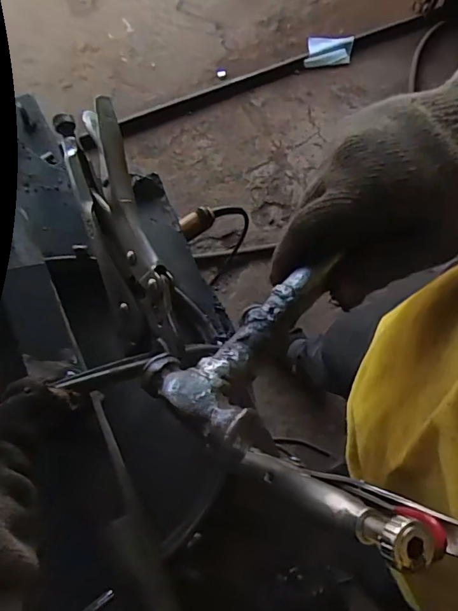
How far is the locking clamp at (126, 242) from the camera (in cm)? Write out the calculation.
Edges: (98, 95), (179, 357)
Physical size ≈ 16.0 cm
Apparent size = √((179 - 98)² + (357 - 95)²) = 274 px
Focal length ≈ 480 px
Depth = focal length × physical size / apparent size = 480 × 16.0 / 274 = 28.0 cm
